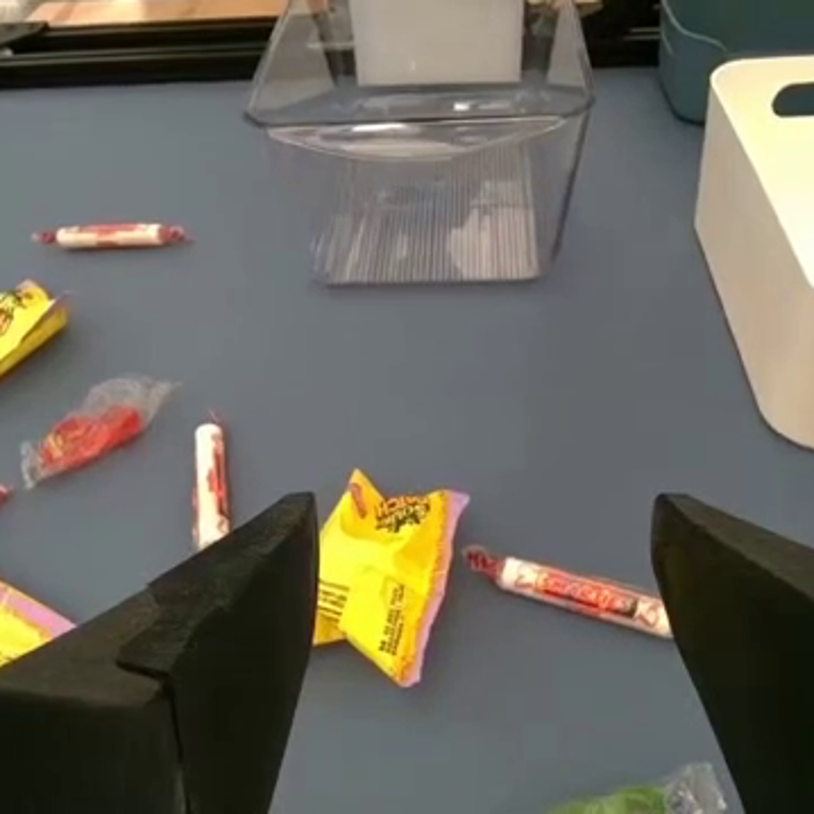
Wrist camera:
To land the fingertips on the yellow packet seen at (391, 567), translate the gripper 21 millimeters to the left, 85 millimeters down and 129 millimeters forward.
The straight-line distance between the gripper tips and the pink stick seen at (574, 590) is 170 millimeters.
